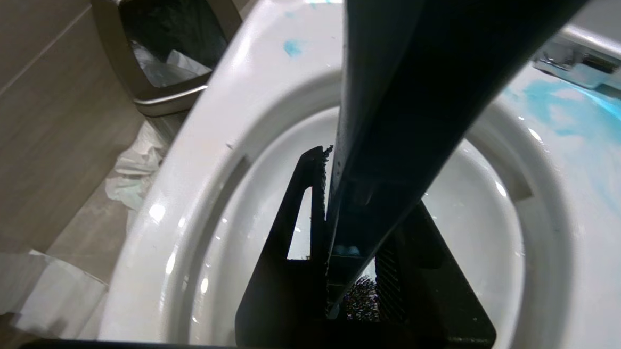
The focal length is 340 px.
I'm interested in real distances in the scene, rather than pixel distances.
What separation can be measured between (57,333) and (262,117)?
0.516 m

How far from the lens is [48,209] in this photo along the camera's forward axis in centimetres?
53.9

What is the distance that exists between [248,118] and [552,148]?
0.262m

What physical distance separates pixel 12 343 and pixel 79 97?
0.394 meters

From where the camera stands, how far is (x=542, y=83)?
31.3cm

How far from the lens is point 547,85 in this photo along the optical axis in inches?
12.32

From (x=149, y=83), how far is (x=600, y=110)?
484 millimetres

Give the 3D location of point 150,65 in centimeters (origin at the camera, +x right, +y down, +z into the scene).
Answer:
(-21.4, -14.6, 46.7)

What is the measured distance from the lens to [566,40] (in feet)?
0.943

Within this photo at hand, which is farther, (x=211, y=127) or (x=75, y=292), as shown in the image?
(x=75, y=292)

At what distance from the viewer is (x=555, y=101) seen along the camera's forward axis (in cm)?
30.8

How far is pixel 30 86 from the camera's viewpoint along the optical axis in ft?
1.431

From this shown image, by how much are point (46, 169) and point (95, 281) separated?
0.647 ft

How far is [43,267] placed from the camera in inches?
22.23

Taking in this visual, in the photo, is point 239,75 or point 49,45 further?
point 49,45

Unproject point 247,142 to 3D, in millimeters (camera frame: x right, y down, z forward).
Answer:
(-51, -26, 288)

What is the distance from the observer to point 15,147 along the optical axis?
0.453 metres

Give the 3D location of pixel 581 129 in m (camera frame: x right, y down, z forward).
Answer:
(0.241, -0.040, 0.300)

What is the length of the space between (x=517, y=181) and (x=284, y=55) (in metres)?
0.238

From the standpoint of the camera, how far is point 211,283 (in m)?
0.293

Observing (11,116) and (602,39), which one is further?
(11,116)
